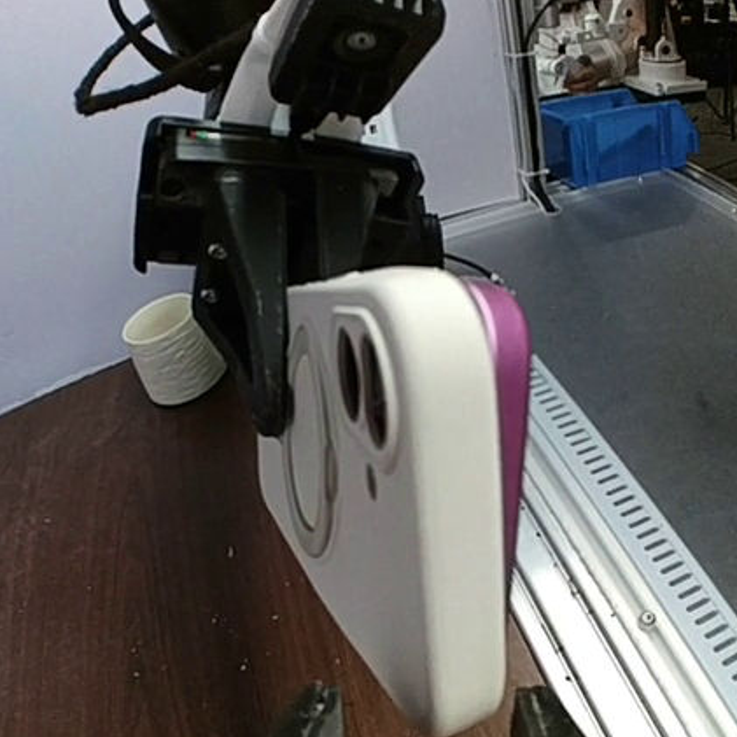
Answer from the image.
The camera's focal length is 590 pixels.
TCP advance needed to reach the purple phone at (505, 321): 1 centimetre
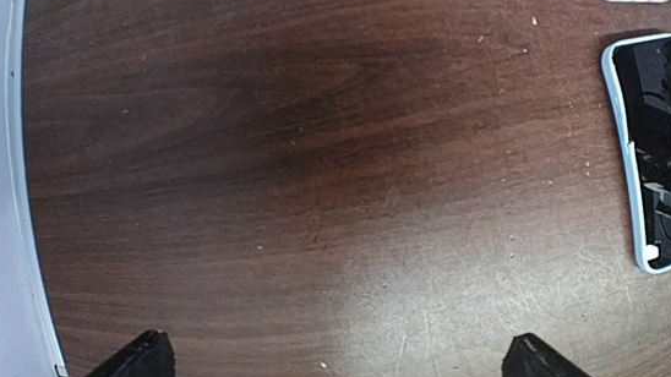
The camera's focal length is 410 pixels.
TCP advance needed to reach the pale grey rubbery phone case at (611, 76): 15 centimetres
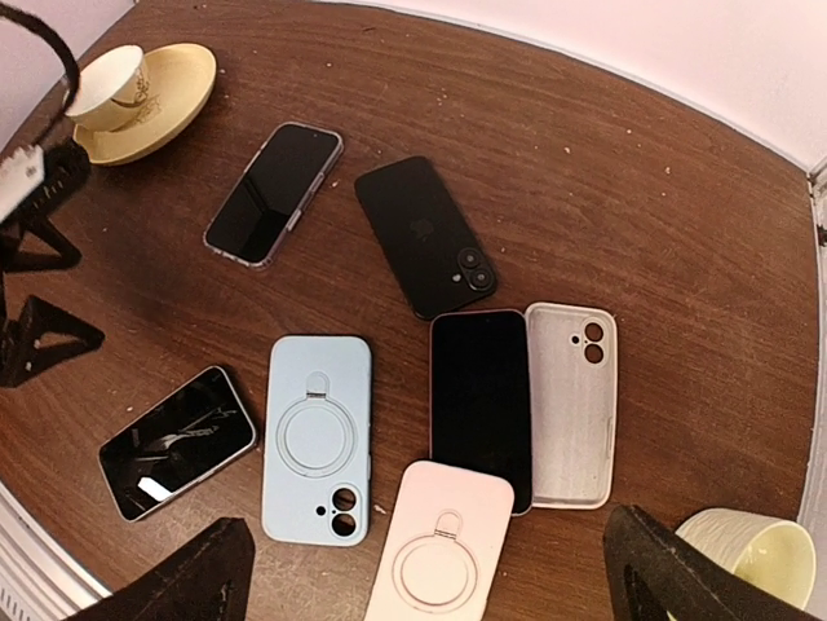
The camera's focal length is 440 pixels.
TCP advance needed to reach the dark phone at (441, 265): 26 centimetres
